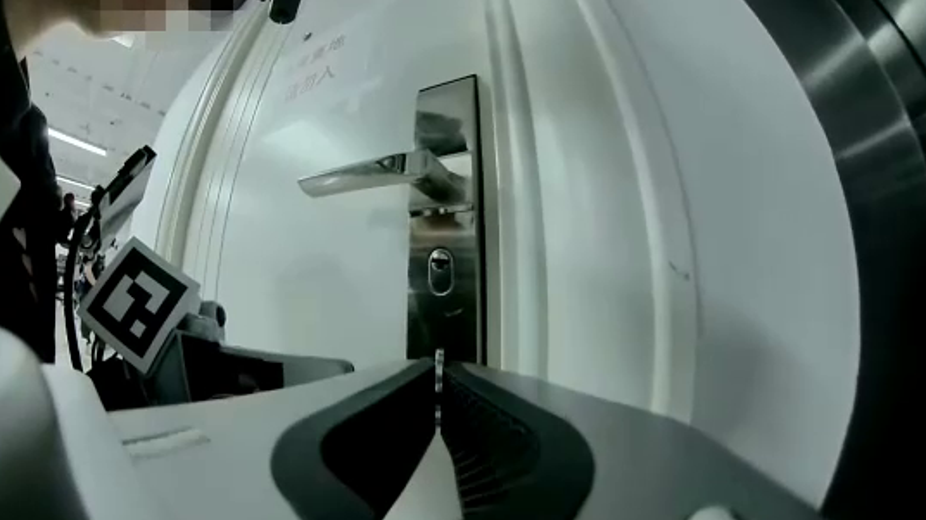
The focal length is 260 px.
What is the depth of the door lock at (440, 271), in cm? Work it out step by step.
True span: about 4.0 cm
Opposite edges: (440, 247), (440, 296)
Span in the image = 296 - 247 = 49 px
Distance from the camera = focal length * true span / span in the image = 260 * 4.0 / 49 = 21.2 cm
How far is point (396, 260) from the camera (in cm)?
24.9
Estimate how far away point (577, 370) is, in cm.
13.9
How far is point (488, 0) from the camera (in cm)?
24.3
